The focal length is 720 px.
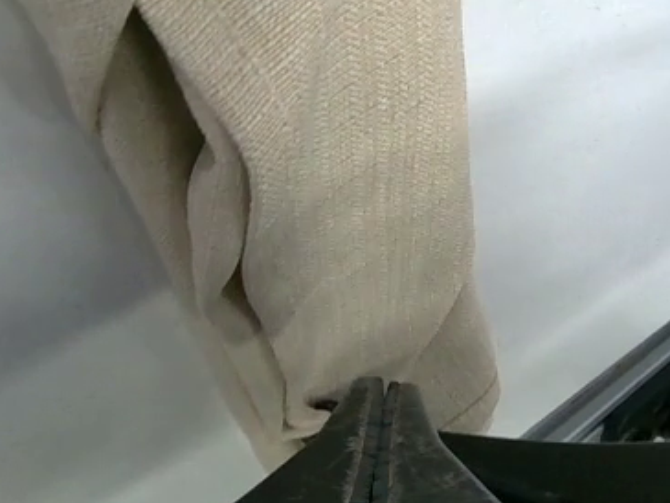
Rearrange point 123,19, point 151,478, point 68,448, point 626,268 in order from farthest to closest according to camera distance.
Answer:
1. point 626,268
2. point 151,478
3. point 68,448
4. point 123,19

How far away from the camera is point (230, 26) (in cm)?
11.6

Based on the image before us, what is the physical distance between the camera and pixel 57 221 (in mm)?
143

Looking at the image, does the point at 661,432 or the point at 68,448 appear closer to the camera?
the point at 68,448

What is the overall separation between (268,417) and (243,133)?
0.323ft

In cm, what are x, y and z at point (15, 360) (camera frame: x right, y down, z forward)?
(-6.3, 2.2, 14.9)

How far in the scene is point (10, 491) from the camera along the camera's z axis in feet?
0.525

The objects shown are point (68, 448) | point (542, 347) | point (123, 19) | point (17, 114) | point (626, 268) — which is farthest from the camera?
point (626, 268)

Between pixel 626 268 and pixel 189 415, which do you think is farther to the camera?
pixel 626 268

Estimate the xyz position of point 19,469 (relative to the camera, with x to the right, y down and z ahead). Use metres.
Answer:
(-0.068, 0.047, 0.160)

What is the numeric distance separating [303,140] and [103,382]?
0.074 meters

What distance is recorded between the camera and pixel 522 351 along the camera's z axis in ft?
1.012

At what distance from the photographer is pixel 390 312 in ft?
0.612

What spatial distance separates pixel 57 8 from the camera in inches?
4.35

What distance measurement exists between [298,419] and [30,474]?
0.067 metres

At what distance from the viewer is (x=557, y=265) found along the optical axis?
0.295 metres

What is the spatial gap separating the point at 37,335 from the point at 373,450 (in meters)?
0.082

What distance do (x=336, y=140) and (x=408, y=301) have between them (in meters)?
0.060

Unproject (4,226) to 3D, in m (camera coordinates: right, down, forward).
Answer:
(-0.059, -0.004, 0.137)

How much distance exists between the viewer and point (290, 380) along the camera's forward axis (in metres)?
0.188

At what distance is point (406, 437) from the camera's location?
0.104 meters

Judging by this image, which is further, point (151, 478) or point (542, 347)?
point (542, 347)

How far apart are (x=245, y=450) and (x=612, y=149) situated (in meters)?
0.187
